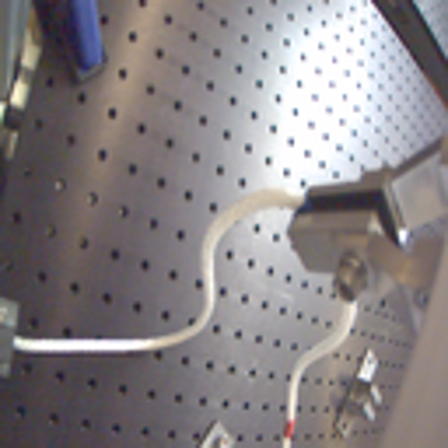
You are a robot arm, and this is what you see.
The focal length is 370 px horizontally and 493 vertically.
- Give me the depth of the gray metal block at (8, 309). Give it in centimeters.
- around 21.1 cm
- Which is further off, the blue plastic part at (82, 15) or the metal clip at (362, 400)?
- the metal clip
